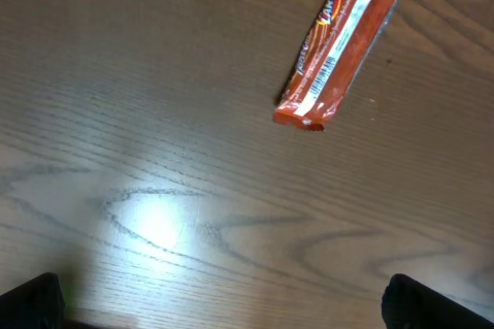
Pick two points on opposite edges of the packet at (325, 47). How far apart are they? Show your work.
Physical size: about 4.7 cm
Edge pixels: (306, 38), (359, 65)
Apparent size = sqrt((359 - 306)^2 + (65 - 38)^2) = 59 px
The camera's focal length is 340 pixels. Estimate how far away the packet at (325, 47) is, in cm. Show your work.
Depth = focal length * physical size / apparent size = 340 * 4.7 / 59 = 27.1 cm
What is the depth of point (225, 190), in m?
0.33
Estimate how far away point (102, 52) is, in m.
0.27
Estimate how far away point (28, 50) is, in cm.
25.9
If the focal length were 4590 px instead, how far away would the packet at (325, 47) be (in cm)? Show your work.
Depth = focal length * physical size / apparent size = 4590 * 4.7 / 59 = 365.6 cm
